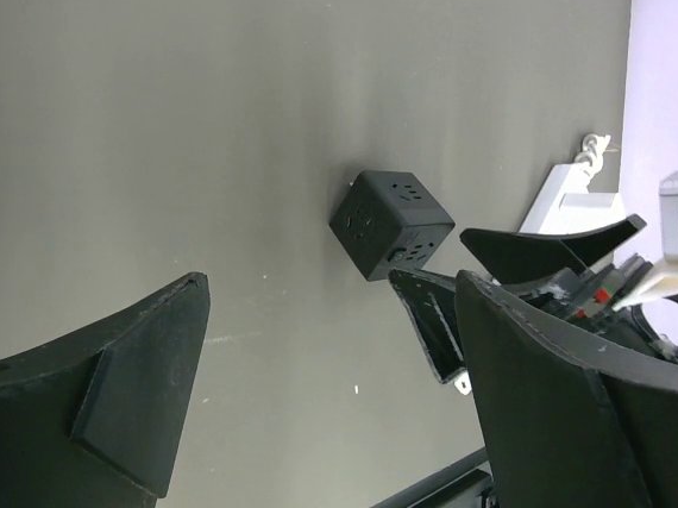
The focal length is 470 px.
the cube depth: 31.8 centimetres
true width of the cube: 7.7 centimetres
